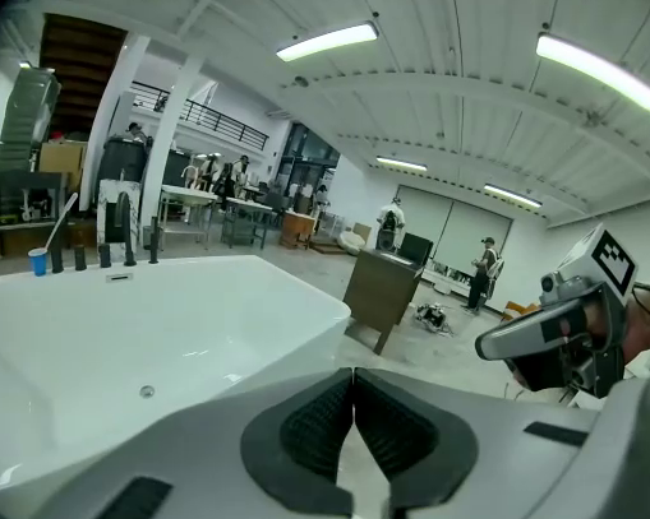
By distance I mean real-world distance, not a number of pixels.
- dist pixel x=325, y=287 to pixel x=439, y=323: 1.7 m
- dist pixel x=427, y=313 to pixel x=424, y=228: 3.6 m
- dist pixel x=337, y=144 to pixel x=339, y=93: 1.8 m
